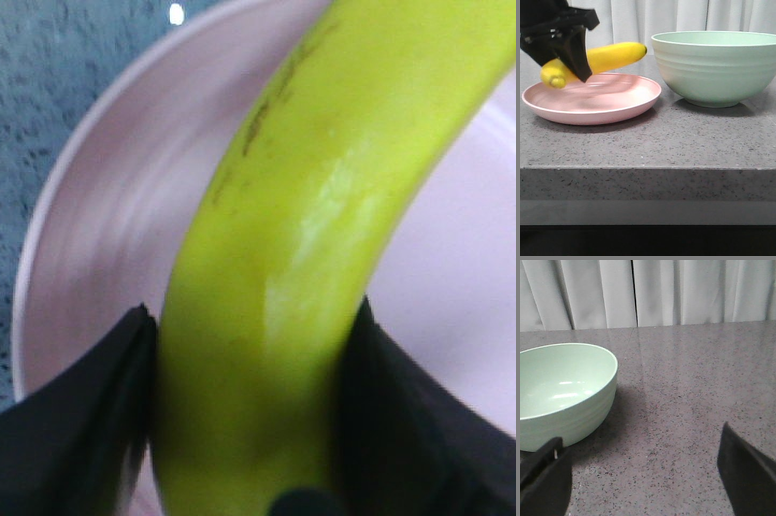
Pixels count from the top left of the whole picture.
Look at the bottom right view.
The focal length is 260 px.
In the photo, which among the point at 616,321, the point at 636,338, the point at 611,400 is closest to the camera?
the point at 611,400

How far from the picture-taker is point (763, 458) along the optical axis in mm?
90

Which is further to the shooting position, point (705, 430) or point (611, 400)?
point (705, 430)

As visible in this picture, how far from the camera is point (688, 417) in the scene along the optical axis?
405mm

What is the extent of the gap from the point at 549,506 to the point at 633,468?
243 mm

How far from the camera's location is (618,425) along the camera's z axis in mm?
399

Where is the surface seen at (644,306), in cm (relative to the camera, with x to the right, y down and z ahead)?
(-0.8, -22.9, 73.6)

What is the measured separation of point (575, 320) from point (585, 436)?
52.2cm

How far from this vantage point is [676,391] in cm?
46.7

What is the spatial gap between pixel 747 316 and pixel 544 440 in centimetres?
63.3

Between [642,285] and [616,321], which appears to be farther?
[616,321]

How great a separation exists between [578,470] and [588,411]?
83 millimetres

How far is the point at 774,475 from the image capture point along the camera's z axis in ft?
0.263

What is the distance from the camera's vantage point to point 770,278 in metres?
0.672

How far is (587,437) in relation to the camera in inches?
14.98

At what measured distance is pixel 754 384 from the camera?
46.7 centimetres

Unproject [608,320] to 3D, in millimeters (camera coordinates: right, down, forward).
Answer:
(-115, -198, 763)
